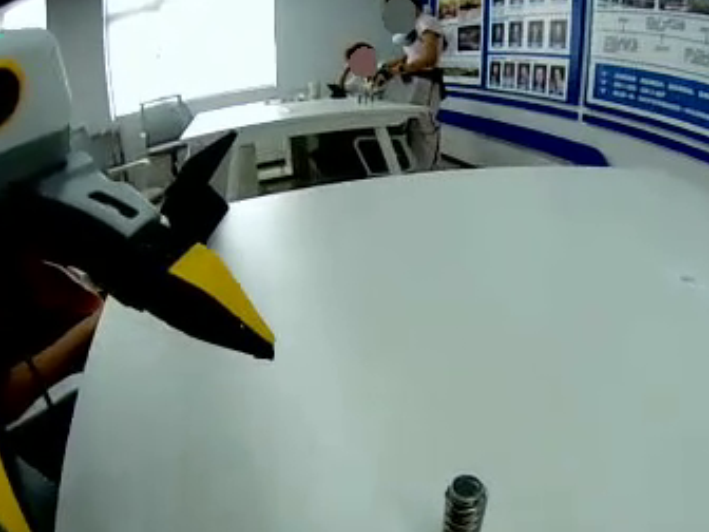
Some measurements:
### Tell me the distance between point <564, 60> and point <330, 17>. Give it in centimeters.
257.5

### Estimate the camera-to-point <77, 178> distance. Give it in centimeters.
16.6

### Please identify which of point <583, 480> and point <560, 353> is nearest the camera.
point <583, 480>

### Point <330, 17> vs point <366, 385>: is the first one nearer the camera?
No.

